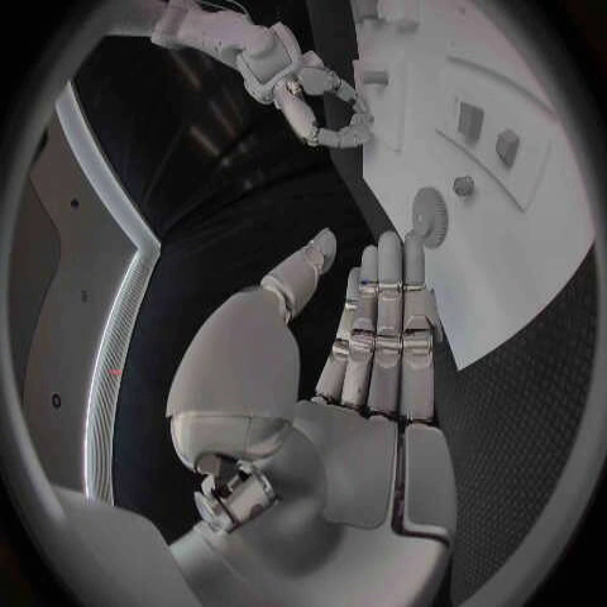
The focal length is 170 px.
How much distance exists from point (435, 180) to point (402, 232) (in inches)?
4.74

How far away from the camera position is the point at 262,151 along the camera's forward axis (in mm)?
1072

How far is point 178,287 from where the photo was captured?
1.057m

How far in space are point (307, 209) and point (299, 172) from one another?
1.375ft

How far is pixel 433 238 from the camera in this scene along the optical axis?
0.169 m

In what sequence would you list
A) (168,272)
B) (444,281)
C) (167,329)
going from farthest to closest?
(168,272)
(167,329)
(444,281)

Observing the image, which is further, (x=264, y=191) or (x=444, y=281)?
(x=264, y=191)

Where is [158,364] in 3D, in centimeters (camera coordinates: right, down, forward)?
(-94.0, 32.5, 81.3)

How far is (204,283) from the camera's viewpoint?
1001 millimetres

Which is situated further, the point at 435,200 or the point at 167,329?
the point at 167,329

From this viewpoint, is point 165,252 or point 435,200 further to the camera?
point 165,252

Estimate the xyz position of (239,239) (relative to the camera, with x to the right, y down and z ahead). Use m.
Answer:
(-0.454, -0.339, 1.083)

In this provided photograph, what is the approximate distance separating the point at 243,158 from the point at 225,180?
220mm

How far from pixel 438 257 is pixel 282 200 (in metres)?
1.158

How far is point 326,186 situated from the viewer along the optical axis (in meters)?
1.113

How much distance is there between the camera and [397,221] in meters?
0.273

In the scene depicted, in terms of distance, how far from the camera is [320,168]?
1.225m

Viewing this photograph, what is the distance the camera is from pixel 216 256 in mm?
1080

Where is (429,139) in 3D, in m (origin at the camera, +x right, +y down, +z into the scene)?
(0.141, -0.148, 0.129)

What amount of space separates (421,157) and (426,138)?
0.077ft

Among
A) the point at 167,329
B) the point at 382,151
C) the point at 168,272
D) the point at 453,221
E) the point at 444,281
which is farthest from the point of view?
the point at 168,272

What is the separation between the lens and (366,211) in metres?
0.445

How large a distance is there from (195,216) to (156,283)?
62.6cm
